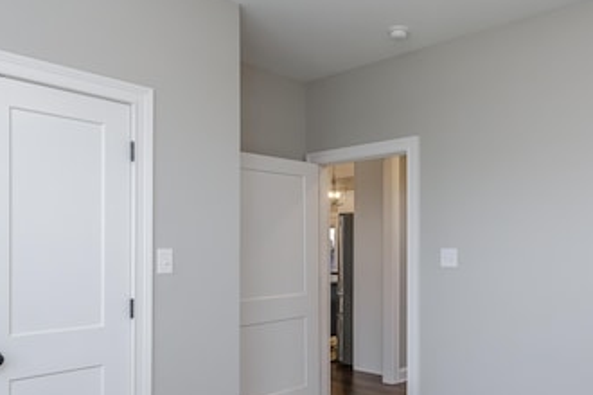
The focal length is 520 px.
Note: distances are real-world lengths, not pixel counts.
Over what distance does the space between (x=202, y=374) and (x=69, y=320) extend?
694 millimetres

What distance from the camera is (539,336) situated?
8.66ft

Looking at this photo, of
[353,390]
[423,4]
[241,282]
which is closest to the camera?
[423,4]

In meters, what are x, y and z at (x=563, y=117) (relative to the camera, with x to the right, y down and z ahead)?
(1.46, -0.44, 2.69)

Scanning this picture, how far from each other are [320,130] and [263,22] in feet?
3.50

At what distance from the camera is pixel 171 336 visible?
256cm

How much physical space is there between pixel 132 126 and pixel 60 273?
0.73 m

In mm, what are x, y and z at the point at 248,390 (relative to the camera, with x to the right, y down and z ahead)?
(-308, 1316, 3466)

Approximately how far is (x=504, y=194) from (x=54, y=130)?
2.26 meters

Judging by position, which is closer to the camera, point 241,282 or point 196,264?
point 196,264

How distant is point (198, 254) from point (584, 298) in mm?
2020

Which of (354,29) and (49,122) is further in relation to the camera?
(354,29)

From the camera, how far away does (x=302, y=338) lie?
3.82 m

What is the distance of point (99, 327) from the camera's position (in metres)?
2.37

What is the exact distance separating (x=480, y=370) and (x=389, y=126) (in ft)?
5.65

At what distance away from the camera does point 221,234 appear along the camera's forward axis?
2.80 metres

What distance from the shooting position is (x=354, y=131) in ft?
12.4

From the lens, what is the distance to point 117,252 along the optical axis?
2448 millimetres

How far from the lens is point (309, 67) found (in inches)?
151

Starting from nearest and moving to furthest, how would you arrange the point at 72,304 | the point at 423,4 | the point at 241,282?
the point at 72,304
the point at 423,4
the point at 241,282

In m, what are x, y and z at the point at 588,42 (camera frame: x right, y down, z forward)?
(1.54, -0.82, 2.62)

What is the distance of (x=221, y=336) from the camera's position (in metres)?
2.74
